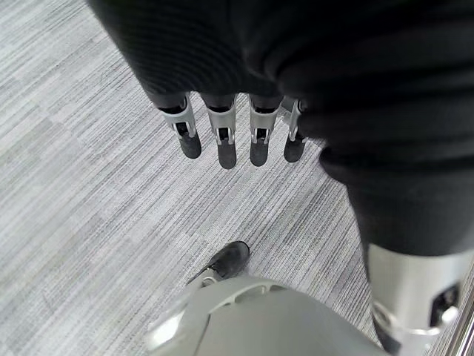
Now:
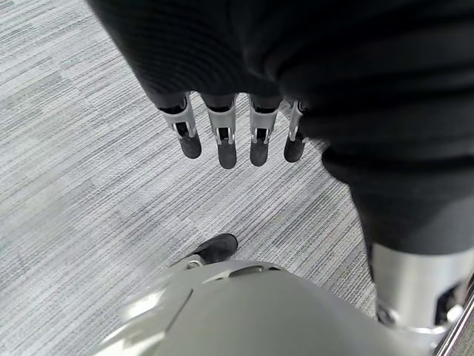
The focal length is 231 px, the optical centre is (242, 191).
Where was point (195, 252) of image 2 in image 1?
[208, 265]
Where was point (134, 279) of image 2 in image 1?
[156, 301]
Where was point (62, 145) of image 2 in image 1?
[65, 187]
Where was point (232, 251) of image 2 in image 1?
[244, 257]
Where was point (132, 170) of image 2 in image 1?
[134, 197]
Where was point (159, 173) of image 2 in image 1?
[160, 194]
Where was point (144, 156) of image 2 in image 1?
[144, 181]
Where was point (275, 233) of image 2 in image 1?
[284, 232]
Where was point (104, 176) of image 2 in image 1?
[110, 208]
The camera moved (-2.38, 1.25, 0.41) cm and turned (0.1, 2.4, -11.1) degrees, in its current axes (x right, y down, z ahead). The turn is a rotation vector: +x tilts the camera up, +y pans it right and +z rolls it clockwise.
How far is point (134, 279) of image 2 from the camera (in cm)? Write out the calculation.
Same point in image 1: (156, 301)
Lens distortion: small
Without the rotation = (156, 301) rotated by (-0.1, -2.4, 11.1) degrees = (125, 284)
Disparity in x = 125 − 134 = -9 px, too small to triangulate
Depth ≈ 52.1 cm
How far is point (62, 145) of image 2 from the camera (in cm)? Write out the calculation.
Same point in image 1: (65, 187)
Lens distortion: small
Without the rotation = (65, 187) rotated by (-0.1, -2.4, 11.1) degrees = (53, 151)
Disparity in x = 53 − 62 = -9 px, too small to triangulate
Depth ≈ 55.6 cm
